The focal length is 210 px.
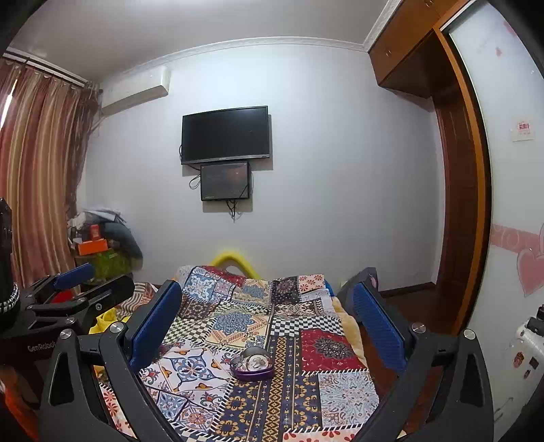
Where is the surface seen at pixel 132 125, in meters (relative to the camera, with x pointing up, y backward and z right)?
(1.021, -1.658, -1.357)

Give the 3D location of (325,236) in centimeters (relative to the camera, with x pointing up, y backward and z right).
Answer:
(-9.8, -170.1, 50.5)

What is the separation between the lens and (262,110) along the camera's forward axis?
152.9cm

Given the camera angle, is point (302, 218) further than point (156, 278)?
No

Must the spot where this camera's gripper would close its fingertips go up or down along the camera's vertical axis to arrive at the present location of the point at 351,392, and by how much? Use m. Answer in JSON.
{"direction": "down", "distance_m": 0.305}

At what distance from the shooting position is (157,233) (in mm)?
1769

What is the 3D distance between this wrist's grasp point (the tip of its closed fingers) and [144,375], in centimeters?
44.7

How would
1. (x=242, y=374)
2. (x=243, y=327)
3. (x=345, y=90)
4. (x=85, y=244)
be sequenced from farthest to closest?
(x=345, y=90) > (x=85, y=244) > (x=243, y=327) > (x=242, y=374)

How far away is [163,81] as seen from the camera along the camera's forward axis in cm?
147.7

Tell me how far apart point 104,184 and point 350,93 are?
8.630ft

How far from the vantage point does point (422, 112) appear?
4.903 feet

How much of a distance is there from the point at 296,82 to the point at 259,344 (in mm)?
1926

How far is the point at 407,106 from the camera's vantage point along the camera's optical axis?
150.2 cm

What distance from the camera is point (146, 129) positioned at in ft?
5.438

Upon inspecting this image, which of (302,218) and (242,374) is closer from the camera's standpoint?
(242,374)

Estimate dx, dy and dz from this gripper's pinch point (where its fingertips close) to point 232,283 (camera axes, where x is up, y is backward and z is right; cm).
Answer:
(-25.3, -87.9, -16.6)

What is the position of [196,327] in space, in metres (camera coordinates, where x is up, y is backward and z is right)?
(-0.317, -0.569, -0.214)

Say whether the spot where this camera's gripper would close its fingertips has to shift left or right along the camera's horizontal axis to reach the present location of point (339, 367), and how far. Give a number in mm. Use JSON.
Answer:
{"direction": "right", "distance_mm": 171}

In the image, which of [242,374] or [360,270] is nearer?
[242,374]

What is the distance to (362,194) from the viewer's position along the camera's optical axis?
1.643 m

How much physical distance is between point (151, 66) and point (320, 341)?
2.704 m

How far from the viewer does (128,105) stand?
64.17 inches

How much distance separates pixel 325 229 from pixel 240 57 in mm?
1799

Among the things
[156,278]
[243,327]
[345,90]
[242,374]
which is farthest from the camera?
[156,278]

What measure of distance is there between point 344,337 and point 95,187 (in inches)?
101.27

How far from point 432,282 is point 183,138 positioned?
2865 mm

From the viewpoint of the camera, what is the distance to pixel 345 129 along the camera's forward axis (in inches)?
62.19
